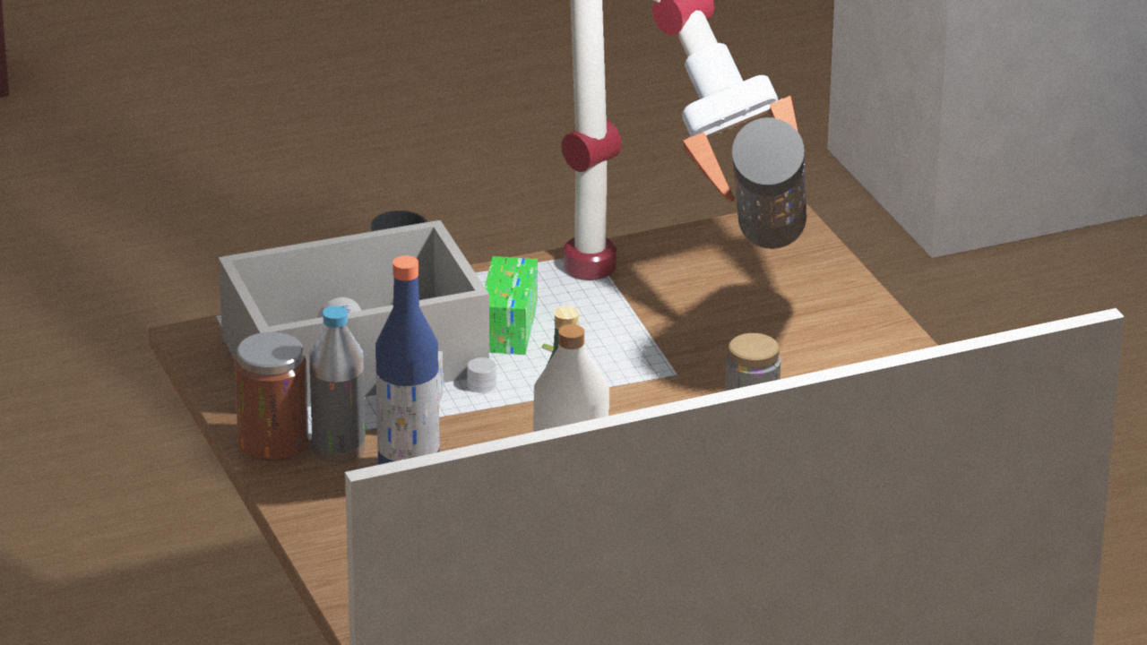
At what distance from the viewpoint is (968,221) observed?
6.850m

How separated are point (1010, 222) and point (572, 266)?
1.839 metres

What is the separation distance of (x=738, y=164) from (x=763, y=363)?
0.245 m

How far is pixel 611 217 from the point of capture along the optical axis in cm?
698.1

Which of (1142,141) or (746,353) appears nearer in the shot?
(746,353)

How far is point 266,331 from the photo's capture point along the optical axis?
4.877 metres

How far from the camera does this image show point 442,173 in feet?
23.342

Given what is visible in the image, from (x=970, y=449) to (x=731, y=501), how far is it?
30.9 cm

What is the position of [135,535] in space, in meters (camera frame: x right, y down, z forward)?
(-0.684, 0.332, 6.108)

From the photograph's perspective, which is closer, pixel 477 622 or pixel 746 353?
pixel 477 622

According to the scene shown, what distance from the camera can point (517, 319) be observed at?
503.4cm

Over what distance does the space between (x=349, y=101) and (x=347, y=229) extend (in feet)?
1.591

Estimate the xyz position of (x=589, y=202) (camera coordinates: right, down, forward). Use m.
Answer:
(0.021, -0.158, 5.178)

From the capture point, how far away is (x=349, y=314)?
4.912 meters

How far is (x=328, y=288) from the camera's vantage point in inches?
200.65

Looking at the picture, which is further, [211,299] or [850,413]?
[211,299]

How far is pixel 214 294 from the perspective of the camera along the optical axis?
674.0 cm

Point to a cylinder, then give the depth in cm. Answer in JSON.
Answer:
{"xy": [481, 374], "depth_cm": 496.7}
